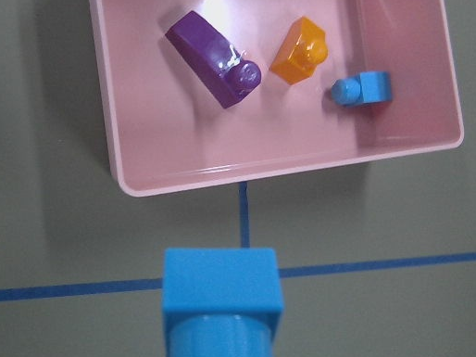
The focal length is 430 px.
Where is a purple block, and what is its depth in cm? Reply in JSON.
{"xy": [230, 76], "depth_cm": 39.3}
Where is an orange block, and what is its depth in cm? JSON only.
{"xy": [304, 50], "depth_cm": 42.7}
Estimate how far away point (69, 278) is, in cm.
38.5
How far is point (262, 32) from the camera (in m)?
0.457
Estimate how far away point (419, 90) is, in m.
0.434
